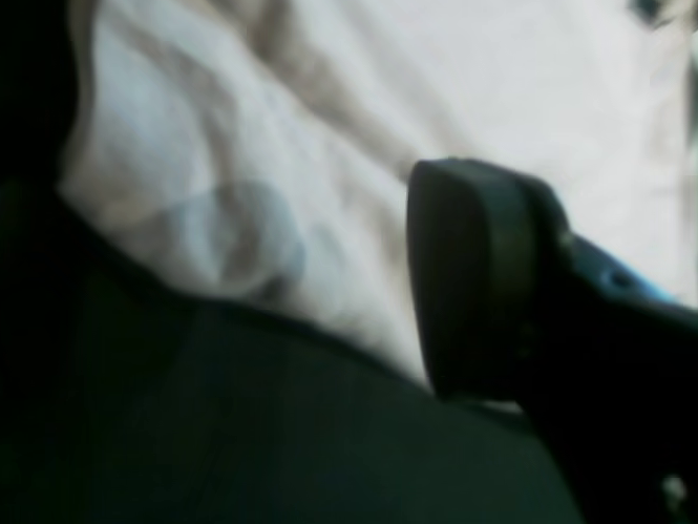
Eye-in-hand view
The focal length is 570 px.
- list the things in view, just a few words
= whitish fabric, black gripper, dark surface
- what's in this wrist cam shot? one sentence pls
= A blurry close-up of a wrinkled whitish cloth on a dark surface, with a black gripper part reaching in from the right.
- The T-shirt near [311, 50] or point [383, 168], which one's closer?
= T-shirt near [311, 50]
